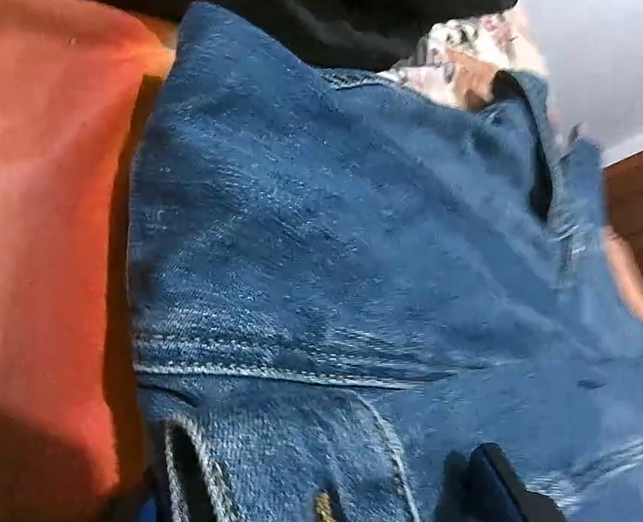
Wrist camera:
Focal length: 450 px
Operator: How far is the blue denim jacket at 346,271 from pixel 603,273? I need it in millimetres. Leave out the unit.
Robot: 278
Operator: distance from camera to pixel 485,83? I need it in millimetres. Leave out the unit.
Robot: 312
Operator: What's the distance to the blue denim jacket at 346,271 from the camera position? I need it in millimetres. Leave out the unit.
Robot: 131
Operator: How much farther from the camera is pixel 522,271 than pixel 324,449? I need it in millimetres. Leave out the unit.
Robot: 110
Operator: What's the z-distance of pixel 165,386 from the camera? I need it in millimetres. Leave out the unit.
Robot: 96
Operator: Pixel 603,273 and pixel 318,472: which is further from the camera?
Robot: pixel 603,273
